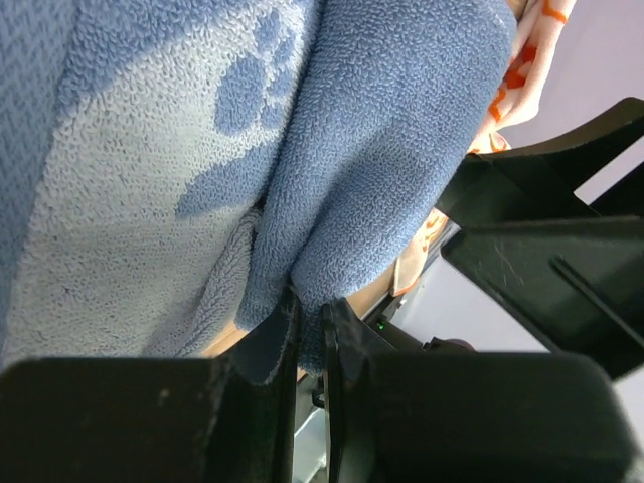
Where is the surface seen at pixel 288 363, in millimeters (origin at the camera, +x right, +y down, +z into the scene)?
(-7, 23, 75)

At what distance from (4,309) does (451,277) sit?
2.310ft

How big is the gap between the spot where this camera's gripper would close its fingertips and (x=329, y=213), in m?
0.04

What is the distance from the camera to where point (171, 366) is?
34 mm

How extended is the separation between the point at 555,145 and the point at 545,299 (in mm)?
96

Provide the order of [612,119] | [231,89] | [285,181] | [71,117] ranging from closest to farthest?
1. [71,117]
2. [231,89]
3. [285,181]
4. [612,119]

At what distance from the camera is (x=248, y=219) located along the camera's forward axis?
0.14 m

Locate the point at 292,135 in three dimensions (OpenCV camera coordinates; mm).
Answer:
(-9, -33, 121)

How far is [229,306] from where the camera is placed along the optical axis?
0.15m

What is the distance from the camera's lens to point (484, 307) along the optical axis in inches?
28.05

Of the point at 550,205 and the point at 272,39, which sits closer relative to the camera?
the point at 272,39

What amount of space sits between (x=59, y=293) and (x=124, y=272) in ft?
0.06

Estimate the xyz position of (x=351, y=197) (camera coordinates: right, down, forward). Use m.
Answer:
(0.009, -0.015, 0.127)

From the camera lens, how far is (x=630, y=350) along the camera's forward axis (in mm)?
142

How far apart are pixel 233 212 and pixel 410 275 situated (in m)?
0.37

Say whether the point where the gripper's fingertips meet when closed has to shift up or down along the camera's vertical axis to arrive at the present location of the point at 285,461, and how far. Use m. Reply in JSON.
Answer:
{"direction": "down", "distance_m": 0.021}

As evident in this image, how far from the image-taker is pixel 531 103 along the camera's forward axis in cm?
33.9

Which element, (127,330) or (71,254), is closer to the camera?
(71,254)

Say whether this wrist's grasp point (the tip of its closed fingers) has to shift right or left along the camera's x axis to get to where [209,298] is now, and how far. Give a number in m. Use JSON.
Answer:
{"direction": "left", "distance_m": 0.038}

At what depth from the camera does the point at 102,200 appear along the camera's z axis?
0.306 feet

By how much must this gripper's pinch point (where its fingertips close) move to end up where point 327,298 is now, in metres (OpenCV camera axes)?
(0.005, -0.001, -0.024)

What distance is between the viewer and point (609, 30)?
0.47 m

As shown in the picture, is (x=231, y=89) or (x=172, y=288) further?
(x=172, y=288)

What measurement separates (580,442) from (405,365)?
0.01 m

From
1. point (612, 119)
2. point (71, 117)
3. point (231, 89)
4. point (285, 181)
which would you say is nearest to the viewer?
point (71, 117)

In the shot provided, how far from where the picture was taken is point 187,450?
0.097 ft

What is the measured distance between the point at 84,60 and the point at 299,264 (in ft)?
0.27
